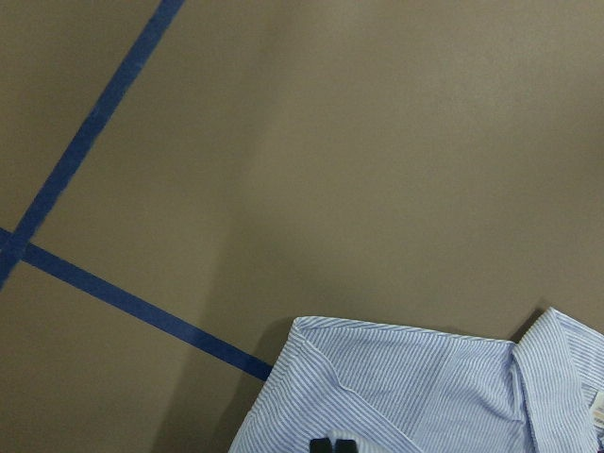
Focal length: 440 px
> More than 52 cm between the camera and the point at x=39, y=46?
nope
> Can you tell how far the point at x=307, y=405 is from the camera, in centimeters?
It's roughly 25.3 cm from the lens.
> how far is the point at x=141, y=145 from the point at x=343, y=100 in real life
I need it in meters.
Around 0.119 m, point to point.
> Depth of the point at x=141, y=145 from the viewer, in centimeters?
Depth: 23.5 cm.
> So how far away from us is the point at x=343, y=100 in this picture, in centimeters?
I'd say 26.3 cm.
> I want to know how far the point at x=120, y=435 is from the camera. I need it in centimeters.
It's about 23.6 cm away.
